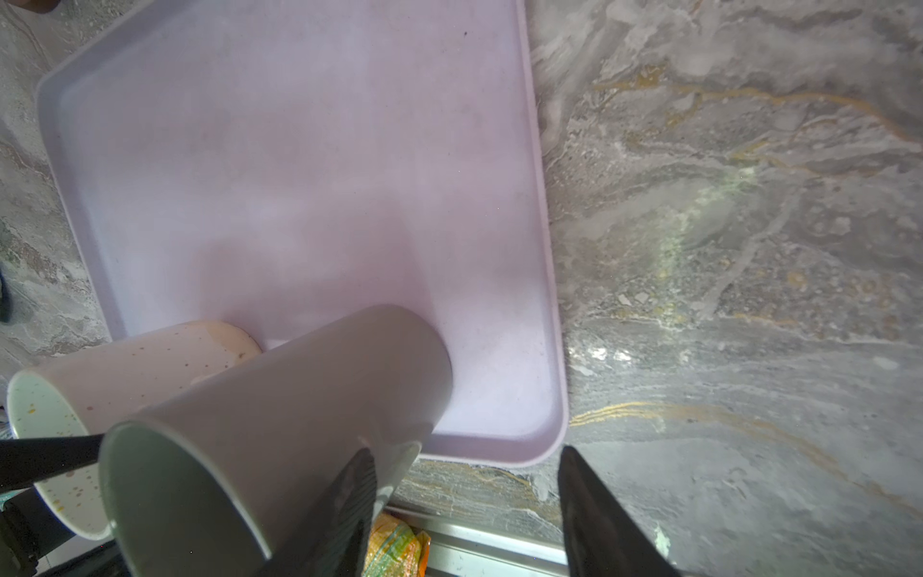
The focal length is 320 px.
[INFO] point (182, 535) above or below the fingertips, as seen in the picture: Below.
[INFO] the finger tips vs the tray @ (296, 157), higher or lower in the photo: Lower.
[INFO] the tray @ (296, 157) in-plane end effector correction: Left by 100 millimetres and up by 64 millimetres.
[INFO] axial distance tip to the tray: 139 millimetres.
